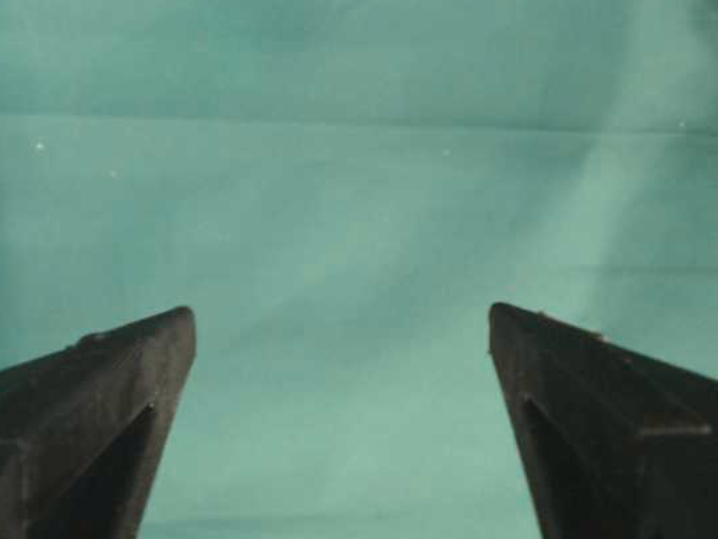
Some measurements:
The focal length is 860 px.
Question: What distance separates pixel column 347, row 35 from the camera? Reply in plain English.
Answer: 12.5 inches, roughly.

Question: Pixel column 84, row 130 is how far from the camera? Reply in plain English.
Answer: About 13.3 inches.

Question: What's the distance from my viewpoint to pixel column 637, row 78? Reply in plain English.
Answer: Close to 12.7 inches.

Question: Check: pixel column 272, row 533 nearer than 7.3 inches to camera? Yes or no?
Answer: No

